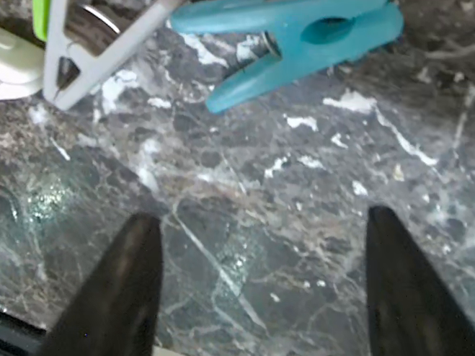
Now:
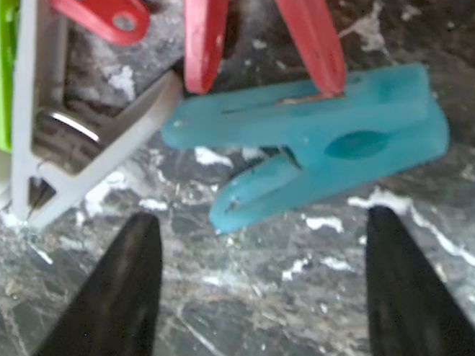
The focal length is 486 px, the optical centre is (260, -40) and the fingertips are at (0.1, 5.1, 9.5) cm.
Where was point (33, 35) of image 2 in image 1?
out of view
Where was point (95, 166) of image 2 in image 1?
[114, 48]
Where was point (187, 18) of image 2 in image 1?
out of view
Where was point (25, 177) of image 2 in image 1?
[56, 58]
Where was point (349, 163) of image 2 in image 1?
[320, 48]
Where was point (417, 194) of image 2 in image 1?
[380, 94]
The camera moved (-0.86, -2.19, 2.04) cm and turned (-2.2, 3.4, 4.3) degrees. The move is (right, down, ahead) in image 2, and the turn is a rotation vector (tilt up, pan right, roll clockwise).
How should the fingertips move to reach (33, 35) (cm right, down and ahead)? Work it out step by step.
In image 1: out of view, so can't triangulate
Estimated depth ≈ 9.3 cm
Right of the camera = (x - centre x) × depth / focal length = (33 - 260) × 9.3 / 486 = -4.3 cm
Down from the camera = (y - centre y) × depth / focal length = (35 - (-40)) × 9.3 / 486 = 1.4 cm
From the fingertips = (right, down, depth) - fingertips = (-4.3, 1.4, 9.3) - (0.1, 5.1, 9.5) = (-4.4, -3.7, -0.2) cm
Between the fingers? no
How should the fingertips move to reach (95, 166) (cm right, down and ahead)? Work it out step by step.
In image 1: (114, 48)
Lens distortion: small
With the camera's turn undone = (114, 48) rotated by (2.2, -3.4, -4.3) degrees = (90, 42)
Parallax in y = 42 - 166 = -124 px
Pixels from centre = 42 - (-40) = 82 px
Depth = (focal length × move down - pixels from centre × move ahead) / parallax = (486 × (-2.19) - 82 × 2.04) / (-124) = (-1064.34 - 167.28) / (-124) = -1231.62 / (-124) = 9.9 cm
Right of the camera ≈ -3.4 cm
Down from the camera ≈ 3.9 cm
From the fingertips = (right, down, depth) - fingertips = (-3.4, 3.9, 9.9) - (0.1, 5.1, 9.5) = (-3.5, -1.2, 0.4) cm
Between the fingers? maybe
